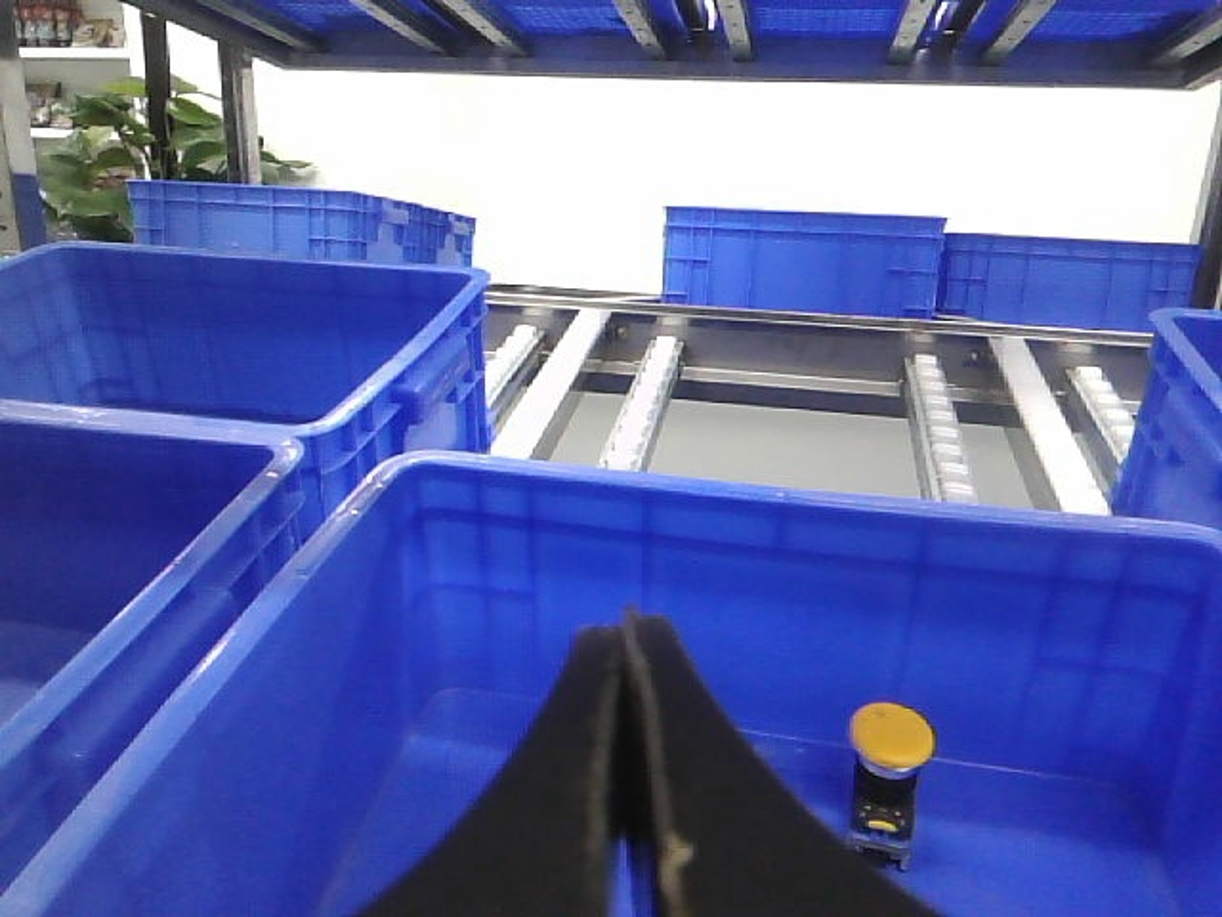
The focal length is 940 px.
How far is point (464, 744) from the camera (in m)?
0.54
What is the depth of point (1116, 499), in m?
0.76
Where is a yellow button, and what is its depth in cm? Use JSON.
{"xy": [888, 734], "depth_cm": 44.4}
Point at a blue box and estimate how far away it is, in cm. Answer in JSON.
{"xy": [999, 277], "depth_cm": 169.8}
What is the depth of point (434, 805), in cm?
50.1
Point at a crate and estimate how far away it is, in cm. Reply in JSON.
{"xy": [749, 258], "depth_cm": 146.3}
